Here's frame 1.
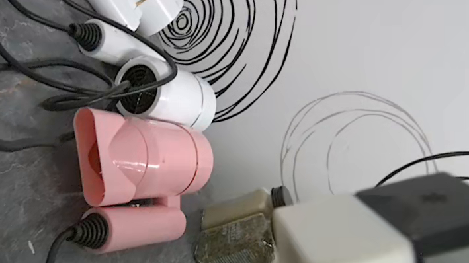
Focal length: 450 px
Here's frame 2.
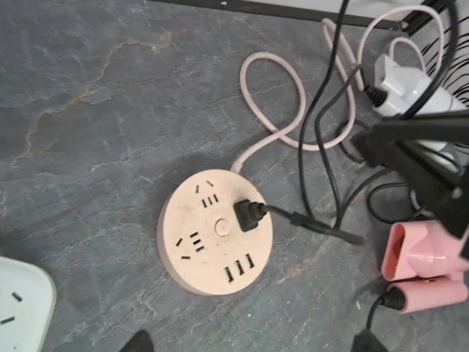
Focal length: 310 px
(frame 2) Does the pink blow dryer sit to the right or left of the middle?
right
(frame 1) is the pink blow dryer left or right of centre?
left
